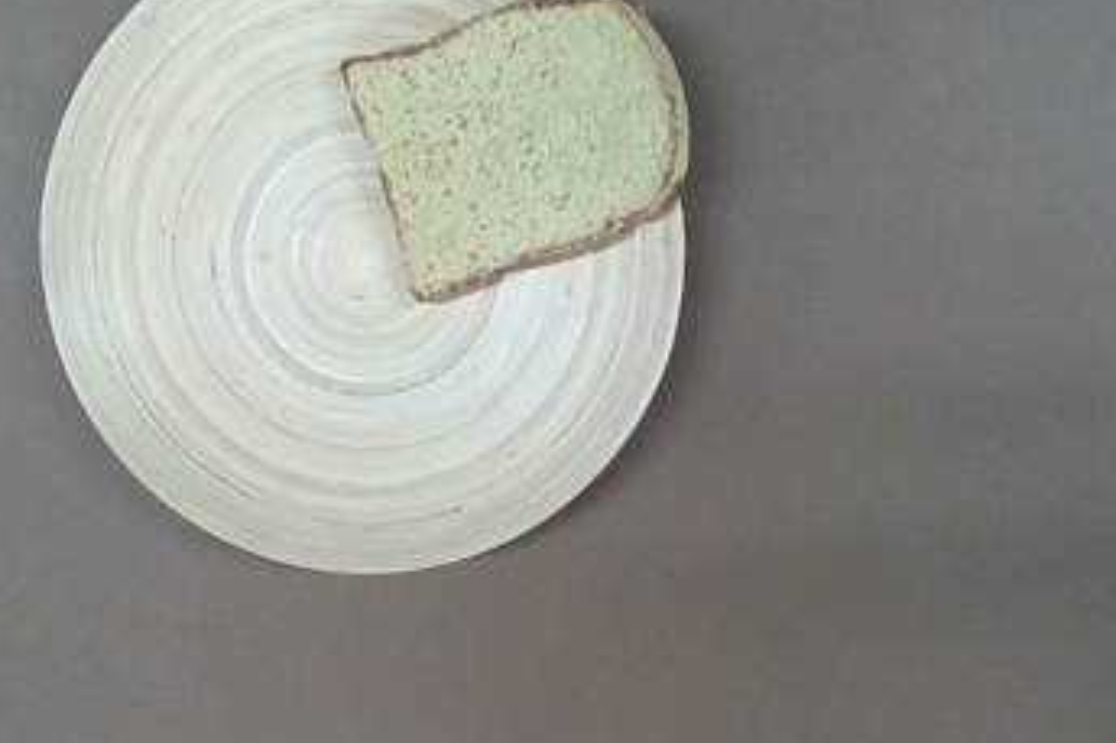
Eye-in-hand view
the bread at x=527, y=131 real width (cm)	14.3
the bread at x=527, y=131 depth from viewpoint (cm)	55.8
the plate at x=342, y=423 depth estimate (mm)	619
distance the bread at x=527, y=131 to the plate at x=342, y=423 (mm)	167
